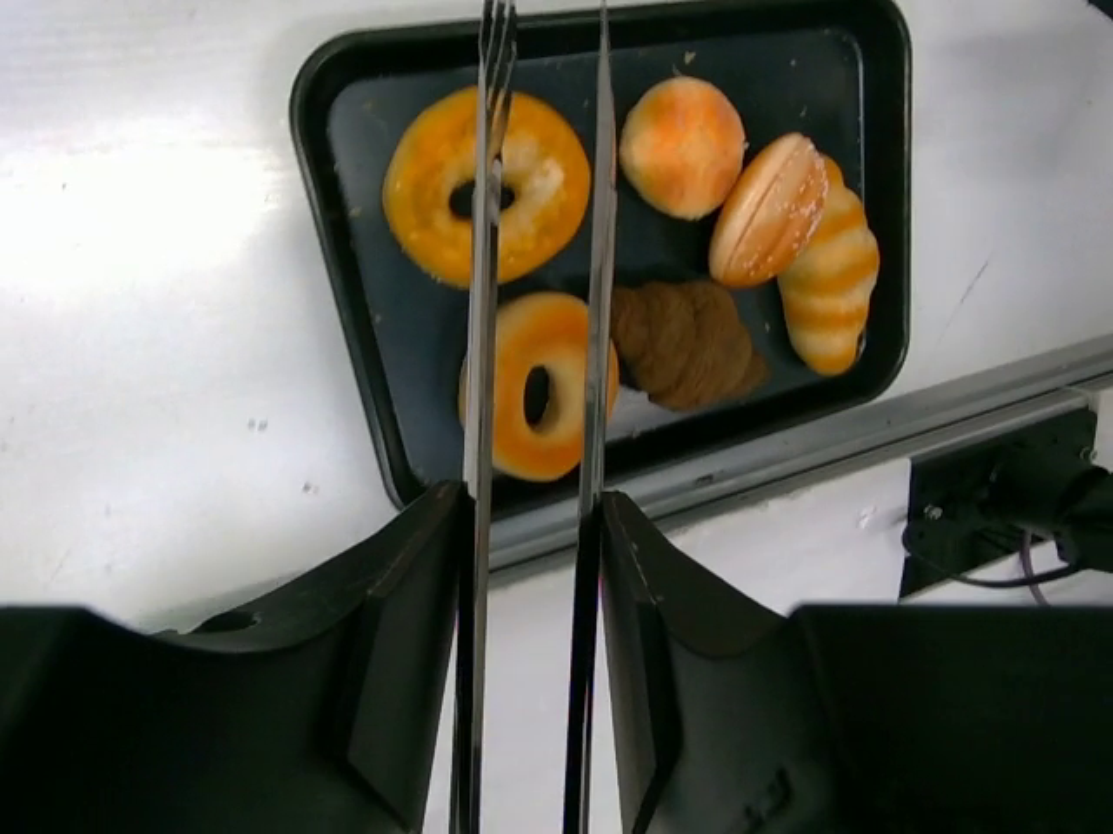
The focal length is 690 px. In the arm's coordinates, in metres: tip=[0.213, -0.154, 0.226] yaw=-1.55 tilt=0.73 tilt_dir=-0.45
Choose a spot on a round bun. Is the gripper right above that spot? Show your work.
Round bun: at (682, 146)
Where the gripper would land: (384, 359)
Error right in the picture ≈ 0.142 m
Error up in the picture ≈ 0.103 m
Picture right, in the arm's axes = (cos(yaw), sin(yaw)) = (cos(-1.55), sin(-1.55)) = (0.021, -1.000)
Picture up, in the arm's axes = (-sin(yaw), cos(yaw)) = (1.000, 0.021)
Move = error right · picture right + error up · picture up = 0.142 · (0.021, -1.000) + 0.103 · (1.000, 0.021) = (0.106, -0.140) m
Target = tip + move = (0.213, -0.154) + (0.106, -0.140) = (0.319, -0.294) m
Length of the move = √(0.106² + (-0.140)²) = 0.176 m
Lined up (within 0.02 m)? 0.176 ≥ 0.02, so no
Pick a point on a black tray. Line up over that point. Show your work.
Black tray: at (818, 68)
Where the gripper would land: (384, 359)
Error right in the picture ≈ 0.249 m
Error up in the picture ≈ 0.157 m
Picture right, in the arm's axes = (cos(yaw), sin(yaw)) = (cos(-1.55), sin(-1.55)) = (0.021, -1.000)
Picture up, in the arm's axes = (-sin(yaw), cos(yaw)) = (1.000, 0.021)
Move = error right · picture right + error up · picture up = 0.249 · (0.021, -1.000) + 0.157 · (1.000, 0.021) = (0.162, -0.246) m
Target = tip + move = (0.213, -0.154) + (0.162, -0.246) = (0.375, -0.400) m
Length of the move = √(0.162² + (-0.246)²) = 0.295 m
Lined up before moving (within 0.02 m)? 0.295 ≥ 0.02, so no
